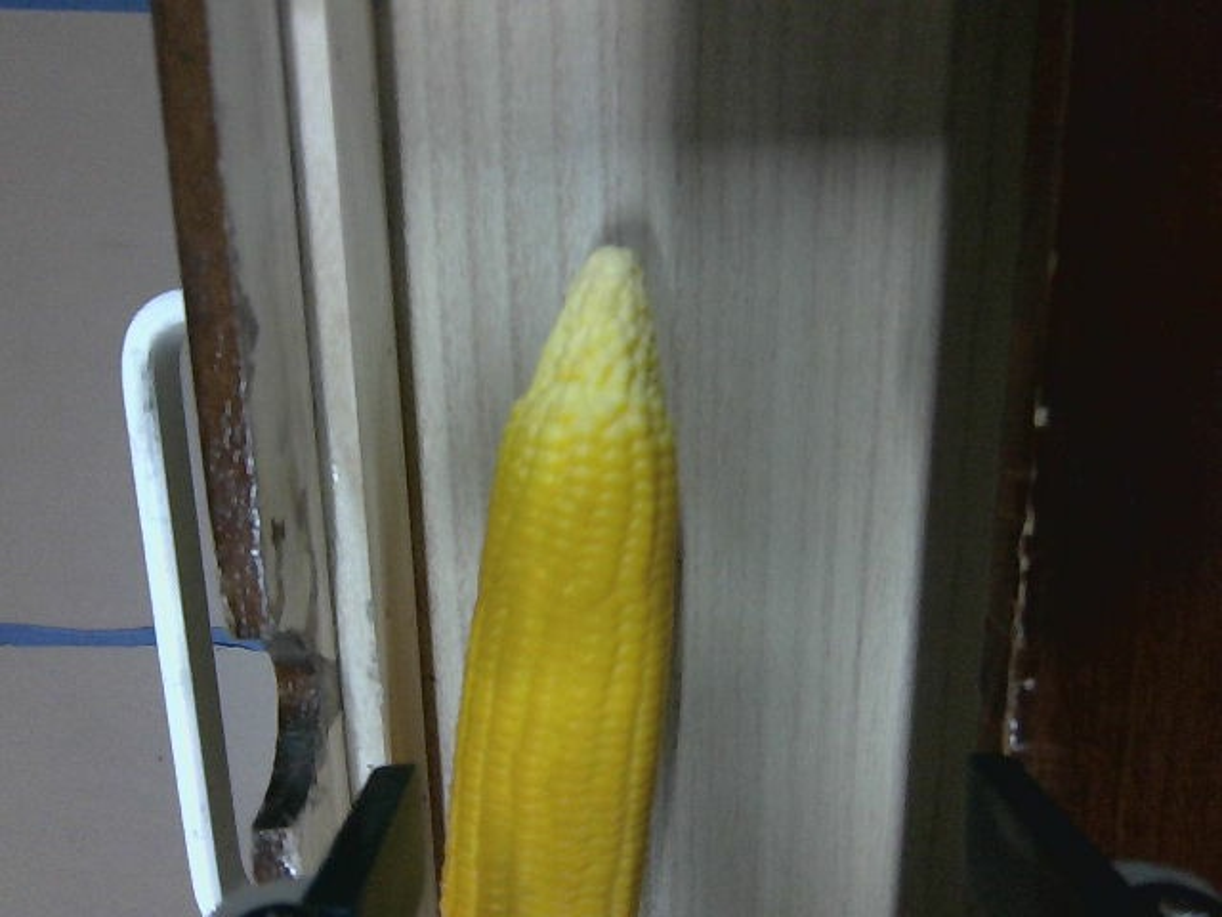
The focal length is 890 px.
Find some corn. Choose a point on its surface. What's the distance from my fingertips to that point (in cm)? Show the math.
Where the fingertips would meet: at (684, 779), depth ≈ 16.0 cm
Corn: at (575, 633), depth ≈ 19.2 cm
Forward = object depth - fingertip depth = 19.2 - 16.0 = 3.2 cm
Right of the fingertips ≈ -2.1 cm
Down from the fingertips ≈ -2.0 cm
Straight-line distance = √(forward² + right² + down²) = √(3.2² + (-2.1)² + (-2.0)²) = 4.3 cm
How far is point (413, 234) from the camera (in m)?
0.217
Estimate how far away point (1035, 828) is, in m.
0.120
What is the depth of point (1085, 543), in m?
0.147
